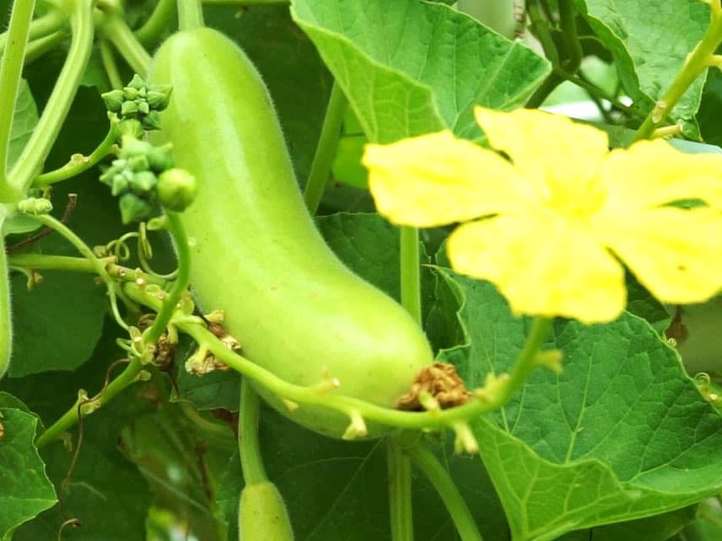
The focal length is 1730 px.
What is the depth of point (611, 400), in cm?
58.5
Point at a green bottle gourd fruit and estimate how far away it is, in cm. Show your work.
Position in the image: (275, 241)
Edge pixels: (169, 40), (374, 435)
Apparent size = √((374 − 169)² + (435 − 40)²) = 445 px
True size ≈ 14.6 cm
Depth = focal length × true size / apparent size = 1730 × 14.6 / 445 = 56.8 cm
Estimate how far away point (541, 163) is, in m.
0.466
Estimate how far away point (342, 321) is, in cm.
52.7
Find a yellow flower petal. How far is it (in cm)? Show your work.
Position in the image: (541, 267)
Edge pixels: (452, 235), (626, 296)
Apparent size = √((626 − 452)² + (296 − 235)²) = 184 px
True size ≈ 4.4 cm
Depth = focal length × true size / apparent size = 1730 × 4.4 / 184 = 41.4 cm
